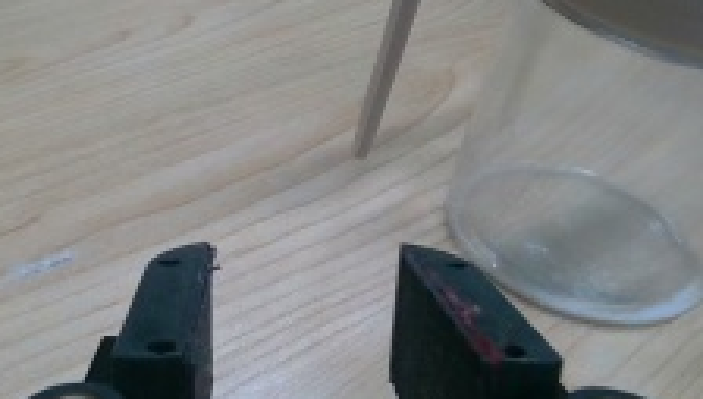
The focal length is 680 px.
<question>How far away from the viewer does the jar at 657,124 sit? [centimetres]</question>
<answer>I'd estimate 16.1 centimetres.</answer>
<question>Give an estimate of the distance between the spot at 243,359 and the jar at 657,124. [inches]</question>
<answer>Around 4.2 inches, point to point.</answer>
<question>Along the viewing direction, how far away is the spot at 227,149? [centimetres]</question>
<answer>Looks like 23.3 centimetres.</answer>
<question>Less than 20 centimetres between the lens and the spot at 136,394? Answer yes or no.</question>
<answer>Yes.</answer>
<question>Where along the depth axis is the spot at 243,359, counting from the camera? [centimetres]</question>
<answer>Roughly 16.3 centimetres from the viewpoint.</answer>
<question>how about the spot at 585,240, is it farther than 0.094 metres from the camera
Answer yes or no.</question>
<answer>Yes.</answer>
